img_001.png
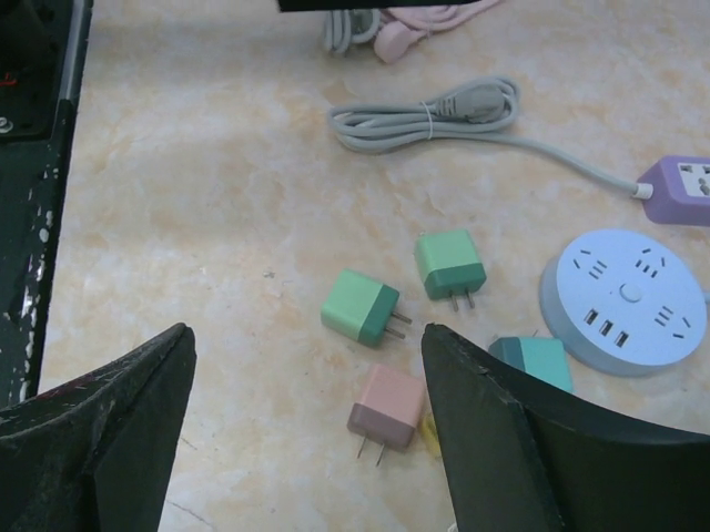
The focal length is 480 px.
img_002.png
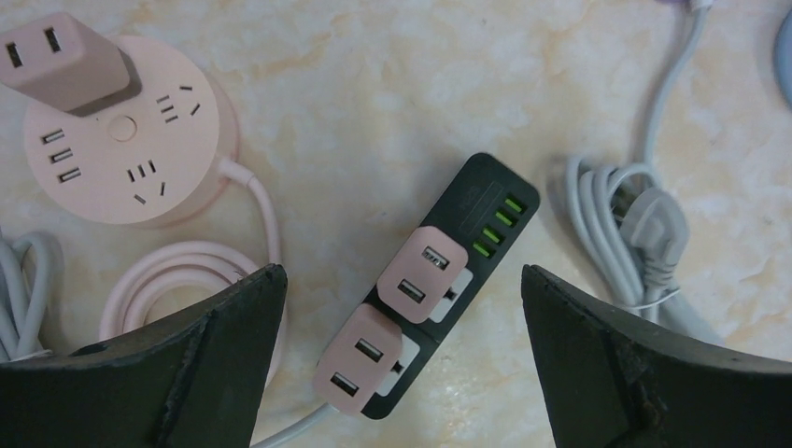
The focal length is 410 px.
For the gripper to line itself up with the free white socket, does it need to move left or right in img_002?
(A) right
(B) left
B
